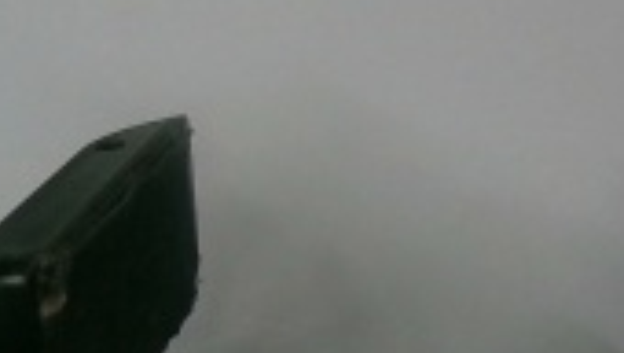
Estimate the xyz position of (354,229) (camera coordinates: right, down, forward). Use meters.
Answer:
(0.008, 0.009, 0.137)

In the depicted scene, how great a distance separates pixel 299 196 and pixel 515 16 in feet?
0.204

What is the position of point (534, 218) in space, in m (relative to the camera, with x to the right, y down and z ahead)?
(0.039, 0.007, 0.137)

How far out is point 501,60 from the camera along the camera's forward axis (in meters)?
0.156

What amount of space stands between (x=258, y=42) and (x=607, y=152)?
7.1 cm

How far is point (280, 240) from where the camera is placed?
136 millimetres

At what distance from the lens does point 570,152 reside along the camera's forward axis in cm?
14.5

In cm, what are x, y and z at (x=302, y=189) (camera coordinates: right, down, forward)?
(-0.1, 0.2, 14.1)

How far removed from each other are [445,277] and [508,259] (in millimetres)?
11

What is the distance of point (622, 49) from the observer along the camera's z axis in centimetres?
15.8

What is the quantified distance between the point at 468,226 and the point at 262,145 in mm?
40

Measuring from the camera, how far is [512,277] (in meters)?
0.132

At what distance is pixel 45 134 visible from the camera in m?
0.148

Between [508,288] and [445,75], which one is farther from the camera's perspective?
[445,75]

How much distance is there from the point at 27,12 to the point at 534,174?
0.103m

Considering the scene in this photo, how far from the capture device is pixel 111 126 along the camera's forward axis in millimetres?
148

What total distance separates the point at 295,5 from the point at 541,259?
72 millimetres

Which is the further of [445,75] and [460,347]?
[445,75]

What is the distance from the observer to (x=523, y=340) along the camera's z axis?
126mm

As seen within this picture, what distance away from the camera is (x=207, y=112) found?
0.492 ft

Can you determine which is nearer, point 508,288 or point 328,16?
point 508,288
